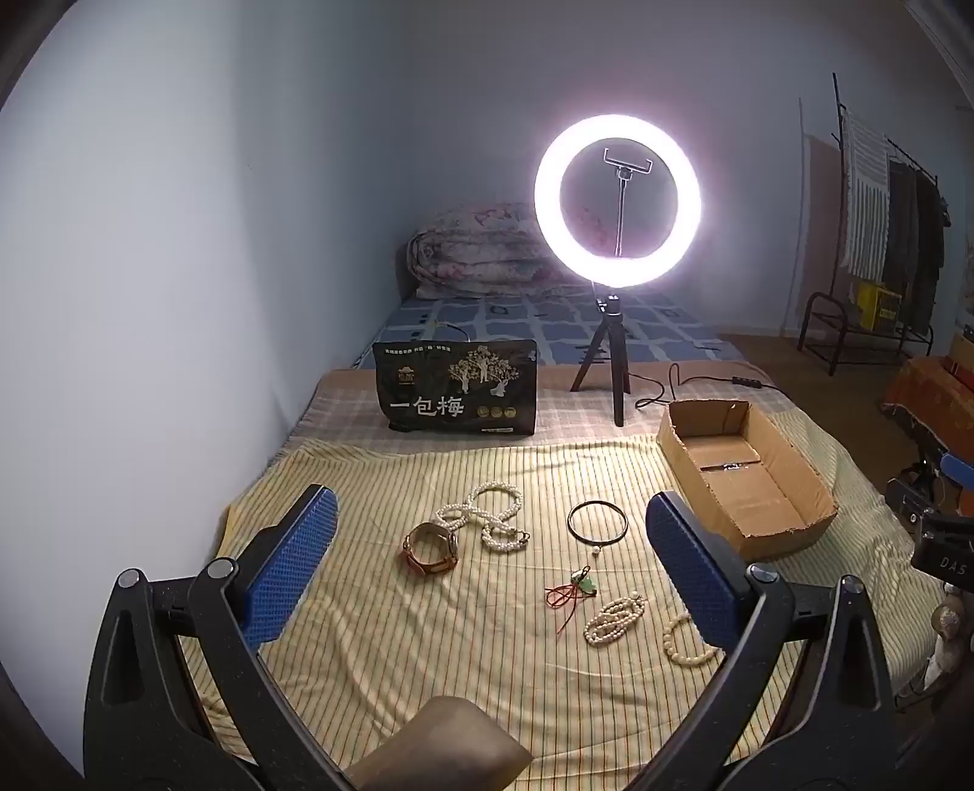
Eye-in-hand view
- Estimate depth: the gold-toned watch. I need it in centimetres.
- Maybe 37.6 centimetres.
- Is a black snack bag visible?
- Yes
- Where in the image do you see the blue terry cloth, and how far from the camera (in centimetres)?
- I'd need a view that shows the blue terry cloth, and this one doesn't.
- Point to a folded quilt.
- (481, 250)
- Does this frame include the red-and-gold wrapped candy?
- No
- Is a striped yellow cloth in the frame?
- Yes
